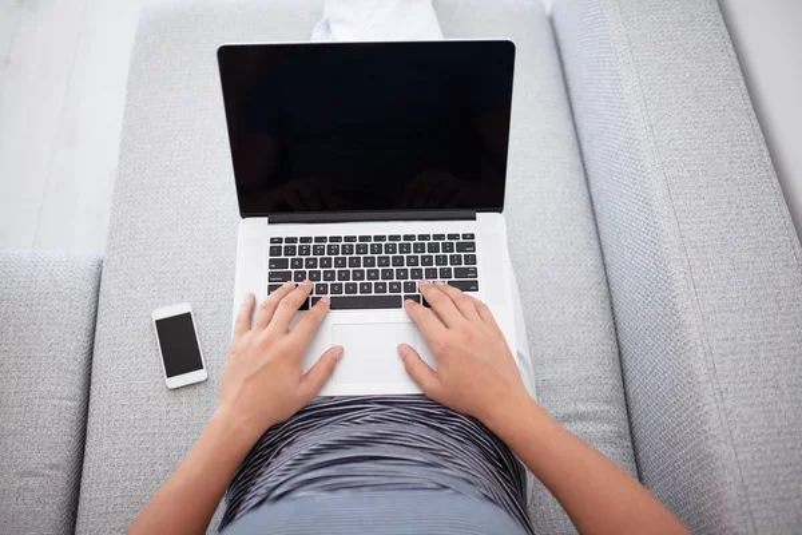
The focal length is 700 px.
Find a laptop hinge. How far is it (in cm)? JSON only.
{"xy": [373, 216], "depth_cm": 94.7}
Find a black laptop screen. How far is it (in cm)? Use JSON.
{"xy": [368, 125], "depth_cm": 89.5}
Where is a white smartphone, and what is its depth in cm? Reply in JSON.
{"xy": [179, 345], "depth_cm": 99.7}
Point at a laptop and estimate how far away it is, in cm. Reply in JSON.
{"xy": [370, 187], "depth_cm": 93.0}
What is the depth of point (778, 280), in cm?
89.3
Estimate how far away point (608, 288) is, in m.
1.065
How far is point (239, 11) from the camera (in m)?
1.214
